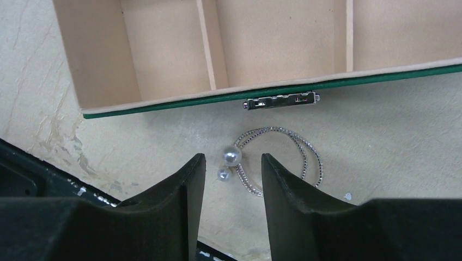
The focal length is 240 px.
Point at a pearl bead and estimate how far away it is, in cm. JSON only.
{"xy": [231, 152], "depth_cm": 17.2}
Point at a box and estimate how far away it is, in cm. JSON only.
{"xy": [162, 54], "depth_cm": 17.3}
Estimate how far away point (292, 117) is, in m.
0.169
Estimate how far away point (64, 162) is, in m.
0.224
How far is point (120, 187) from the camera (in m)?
0.216
